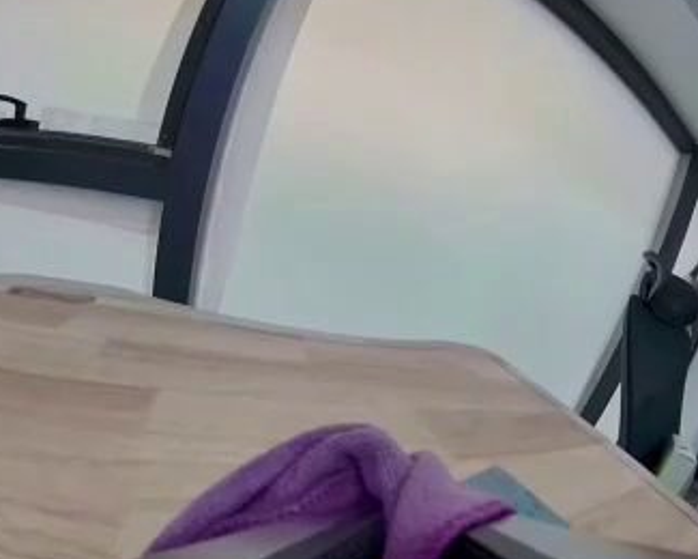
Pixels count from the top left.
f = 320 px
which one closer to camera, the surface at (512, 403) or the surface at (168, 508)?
The surface at (168, 508) is closer.

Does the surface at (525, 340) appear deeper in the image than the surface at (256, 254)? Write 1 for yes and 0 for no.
1

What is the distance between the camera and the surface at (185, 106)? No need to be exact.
It's about 575 mm away.

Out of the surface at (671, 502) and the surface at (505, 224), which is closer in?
Pretty sure it's the surface at (671, 502).

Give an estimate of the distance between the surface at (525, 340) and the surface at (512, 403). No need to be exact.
They're about 829 mm apart.

